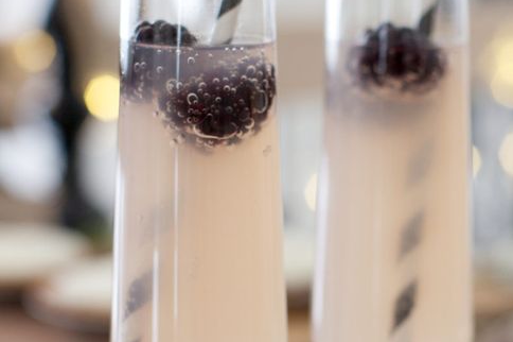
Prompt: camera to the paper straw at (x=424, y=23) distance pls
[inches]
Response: Approx. 28.8in.

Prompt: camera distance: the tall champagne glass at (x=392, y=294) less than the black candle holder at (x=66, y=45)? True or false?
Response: True.

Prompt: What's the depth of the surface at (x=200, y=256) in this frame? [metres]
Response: Approx. 0.667m.

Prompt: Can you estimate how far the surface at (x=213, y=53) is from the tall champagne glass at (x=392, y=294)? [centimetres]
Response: Approx. 12.9cm.

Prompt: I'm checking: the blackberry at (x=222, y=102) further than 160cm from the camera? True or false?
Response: False.

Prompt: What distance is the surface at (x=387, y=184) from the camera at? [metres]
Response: Approx. 0.744m.

